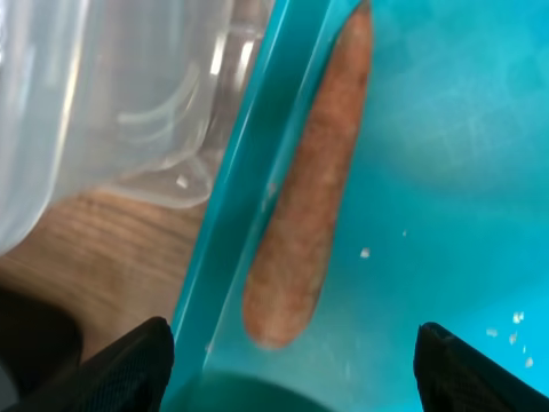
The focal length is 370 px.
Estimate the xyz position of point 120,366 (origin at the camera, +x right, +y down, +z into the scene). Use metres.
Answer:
(-0.029, 0.030, 0.071)

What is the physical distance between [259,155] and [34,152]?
0.324ft

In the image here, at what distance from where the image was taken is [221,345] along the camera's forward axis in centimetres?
16.7

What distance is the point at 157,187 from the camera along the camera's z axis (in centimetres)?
16.0

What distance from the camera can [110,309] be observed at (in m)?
0.177

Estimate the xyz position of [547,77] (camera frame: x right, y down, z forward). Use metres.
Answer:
(0.096, -0.045, 0.124)

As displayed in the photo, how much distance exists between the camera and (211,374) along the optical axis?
17.1cm

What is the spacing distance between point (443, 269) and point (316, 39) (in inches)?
3.96

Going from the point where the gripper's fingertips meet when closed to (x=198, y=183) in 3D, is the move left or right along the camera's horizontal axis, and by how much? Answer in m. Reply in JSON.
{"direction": "left", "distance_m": 0.036}

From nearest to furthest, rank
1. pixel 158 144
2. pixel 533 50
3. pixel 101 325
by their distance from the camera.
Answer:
pixel 533 50, pixel 158 144, pixel 101 325

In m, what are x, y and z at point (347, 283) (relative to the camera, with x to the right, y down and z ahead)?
(0.030, 0.032, 0.151)

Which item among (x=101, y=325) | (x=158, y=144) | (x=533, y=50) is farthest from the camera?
(x=101, y=325)

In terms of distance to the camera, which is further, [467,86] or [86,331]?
[86,331]

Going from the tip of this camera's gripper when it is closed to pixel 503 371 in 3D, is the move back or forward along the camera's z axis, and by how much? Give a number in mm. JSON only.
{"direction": "back", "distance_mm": 29}

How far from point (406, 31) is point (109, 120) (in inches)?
4.79

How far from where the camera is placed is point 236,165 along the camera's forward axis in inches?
5.46

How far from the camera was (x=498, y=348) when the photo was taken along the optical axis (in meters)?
0.143

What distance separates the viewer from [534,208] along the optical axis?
13.2cm

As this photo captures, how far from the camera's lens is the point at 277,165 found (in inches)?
5.83

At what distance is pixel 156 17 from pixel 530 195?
0.157m

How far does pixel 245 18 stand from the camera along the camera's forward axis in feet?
0.450

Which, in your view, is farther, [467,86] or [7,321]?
[7,321]

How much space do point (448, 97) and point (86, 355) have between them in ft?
0.648

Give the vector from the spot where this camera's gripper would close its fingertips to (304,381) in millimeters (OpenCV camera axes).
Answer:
(9, 43, 67)

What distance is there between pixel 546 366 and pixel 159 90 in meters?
0.190

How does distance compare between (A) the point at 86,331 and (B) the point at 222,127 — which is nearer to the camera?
(B) the point at 222,127

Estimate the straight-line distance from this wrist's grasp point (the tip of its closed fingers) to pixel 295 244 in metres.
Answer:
0.041
